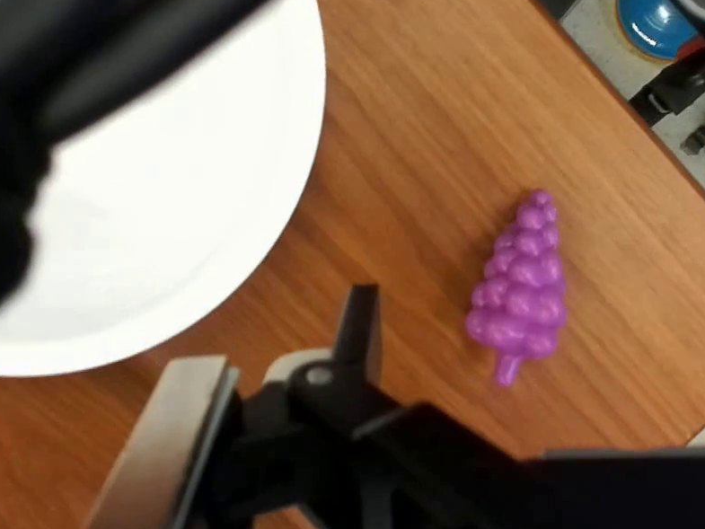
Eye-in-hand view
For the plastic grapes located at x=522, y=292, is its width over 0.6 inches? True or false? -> True
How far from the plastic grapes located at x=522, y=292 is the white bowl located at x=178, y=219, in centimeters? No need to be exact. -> 15 centimeters
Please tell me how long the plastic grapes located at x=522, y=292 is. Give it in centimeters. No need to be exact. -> 8 centimeters
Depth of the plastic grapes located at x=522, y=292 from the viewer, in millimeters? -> 277 millimeters
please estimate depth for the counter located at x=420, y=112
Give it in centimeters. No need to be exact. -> 30 centimeters
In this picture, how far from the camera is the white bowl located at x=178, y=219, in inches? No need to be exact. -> 11 inches
